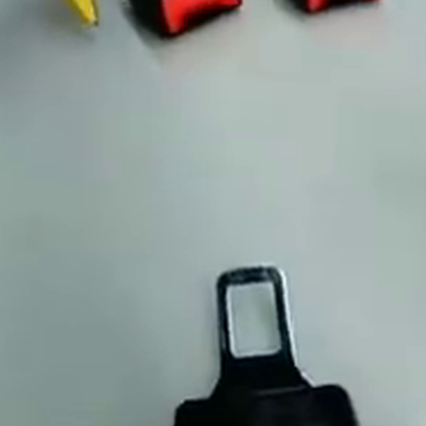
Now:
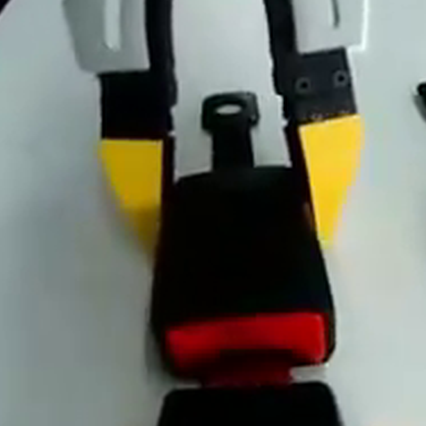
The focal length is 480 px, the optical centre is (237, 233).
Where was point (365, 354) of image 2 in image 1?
[230, 35]
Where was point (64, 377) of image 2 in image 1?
[55, 97]
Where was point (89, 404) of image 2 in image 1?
[73, 101]
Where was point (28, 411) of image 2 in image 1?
[34, 120]
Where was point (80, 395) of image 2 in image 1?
[66, 100]
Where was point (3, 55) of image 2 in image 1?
out of view
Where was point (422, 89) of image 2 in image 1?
out of view
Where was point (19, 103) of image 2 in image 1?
out of view
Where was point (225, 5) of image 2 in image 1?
out of view
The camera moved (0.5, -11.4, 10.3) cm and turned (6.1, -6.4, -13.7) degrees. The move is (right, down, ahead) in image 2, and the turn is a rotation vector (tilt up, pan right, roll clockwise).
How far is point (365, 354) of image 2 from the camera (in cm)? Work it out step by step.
Match in image 1: (230, 35)
Lens distortion: too large to triangulate
Depth by eye ≈ 14.6 cm
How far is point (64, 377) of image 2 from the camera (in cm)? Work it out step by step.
Match in image 1: (55, 97)
Lens distortion: too large to triangulate
Depth by eye ≈ 15.0 cm
